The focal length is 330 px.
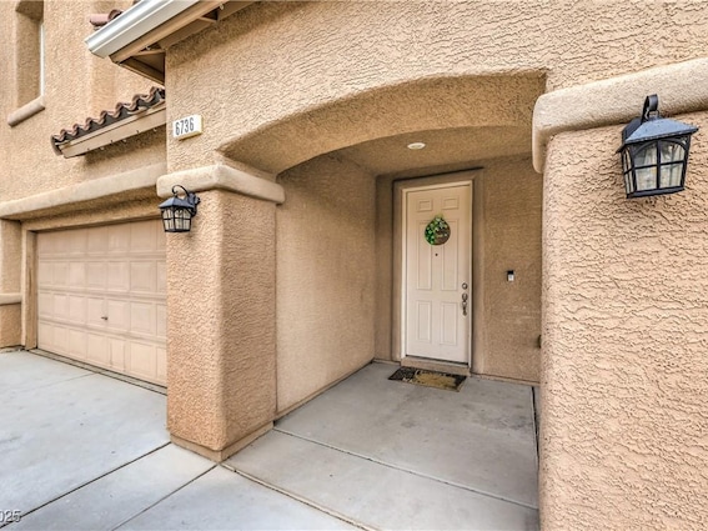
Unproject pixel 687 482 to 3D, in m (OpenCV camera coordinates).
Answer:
(1.56, 1.02, 1.58)

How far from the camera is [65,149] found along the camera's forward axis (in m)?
4.55

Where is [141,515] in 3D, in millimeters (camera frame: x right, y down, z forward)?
(-1508, 1774, 2340)

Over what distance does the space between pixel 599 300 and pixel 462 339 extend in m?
3.58

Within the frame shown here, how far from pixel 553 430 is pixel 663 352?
655mm

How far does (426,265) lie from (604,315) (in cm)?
376

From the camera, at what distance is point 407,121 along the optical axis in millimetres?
2606

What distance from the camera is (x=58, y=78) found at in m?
5.38

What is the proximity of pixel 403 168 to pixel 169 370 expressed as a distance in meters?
4.25

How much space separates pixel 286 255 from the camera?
3.76 m

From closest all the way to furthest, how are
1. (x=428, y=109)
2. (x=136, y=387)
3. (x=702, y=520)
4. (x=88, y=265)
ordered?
(x=702, y=520) < (x=428, y=109) < (x=136, y=387) < (x=88, y=265)

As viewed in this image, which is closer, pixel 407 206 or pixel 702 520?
pixel 702 520

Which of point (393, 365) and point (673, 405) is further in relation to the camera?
point (393, 365)

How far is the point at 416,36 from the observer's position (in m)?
2.11

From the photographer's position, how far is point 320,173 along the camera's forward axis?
4.31m

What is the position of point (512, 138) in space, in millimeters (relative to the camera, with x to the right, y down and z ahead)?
(1962, -1575, 4150)

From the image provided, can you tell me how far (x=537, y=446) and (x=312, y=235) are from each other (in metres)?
3.25

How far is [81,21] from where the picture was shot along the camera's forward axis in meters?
5.16

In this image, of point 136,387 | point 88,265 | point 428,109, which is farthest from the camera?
point 88,265

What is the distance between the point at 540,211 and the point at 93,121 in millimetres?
5927

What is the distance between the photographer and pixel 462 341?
5.17 meters

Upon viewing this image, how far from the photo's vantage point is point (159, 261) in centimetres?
455

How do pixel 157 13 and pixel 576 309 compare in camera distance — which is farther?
pixel 157 13
